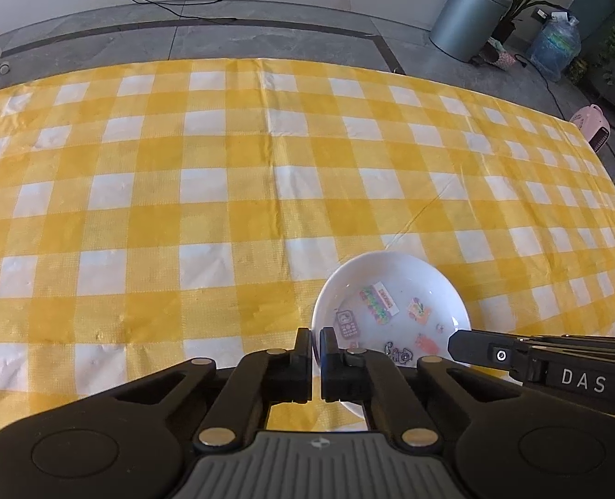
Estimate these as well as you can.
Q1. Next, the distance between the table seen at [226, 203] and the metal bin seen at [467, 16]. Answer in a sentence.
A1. The segment joining the table seen at [226, 203] and the metal bin seen at [467, 16] has a length of 148.6 cm.

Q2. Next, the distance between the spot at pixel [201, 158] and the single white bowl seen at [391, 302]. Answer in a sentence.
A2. The segment joining the spot at pixel [201, 158] and the single white bowl seen at [391, 302] has a length of 15.3 cm.

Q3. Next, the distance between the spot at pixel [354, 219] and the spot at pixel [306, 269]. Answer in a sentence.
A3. The segment joining the spot at pixel [354, 219] and the spot at pixel [306, 269] has a length of 5.0 cm.

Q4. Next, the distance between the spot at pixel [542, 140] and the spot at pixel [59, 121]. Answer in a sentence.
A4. The segment joining the spot at pixel [542, 140] and the spot at pixel [59, 121] has a length of 52.2 cm.

